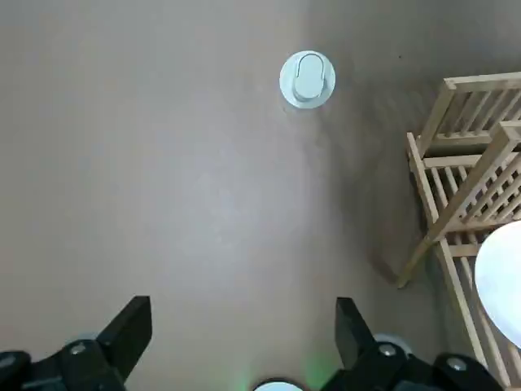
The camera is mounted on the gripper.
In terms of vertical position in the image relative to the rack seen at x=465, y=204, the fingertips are further down.
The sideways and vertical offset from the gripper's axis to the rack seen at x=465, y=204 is 9.9 in right and 0.6 in up.
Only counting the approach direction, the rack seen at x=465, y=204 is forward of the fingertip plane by 9.1 in.
